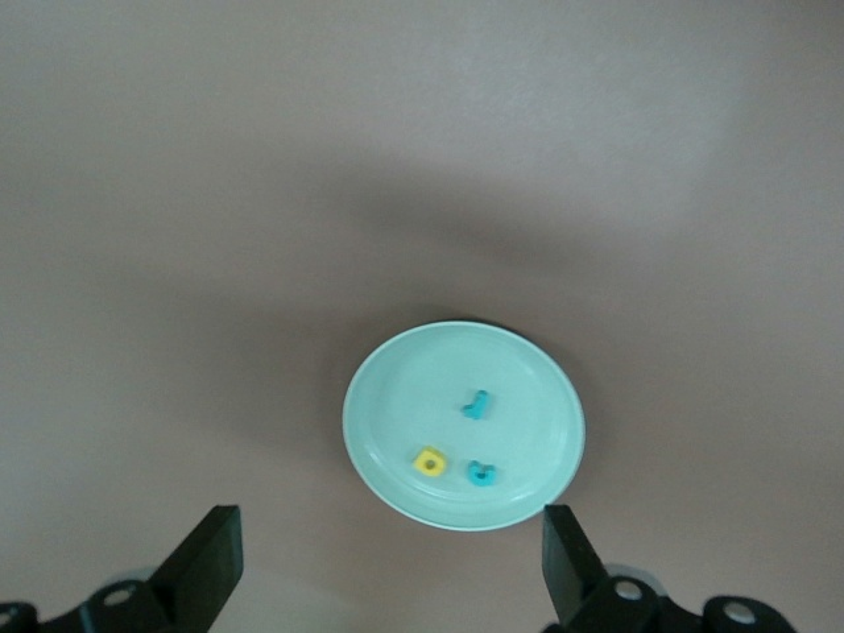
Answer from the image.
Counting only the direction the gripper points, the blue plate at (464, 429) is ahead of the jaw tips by 28 cm.
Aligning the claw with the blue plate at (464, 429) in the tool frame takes 4 cm to the right and 6 cm down.
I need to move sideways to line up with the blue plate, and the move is 4 cm to the right.
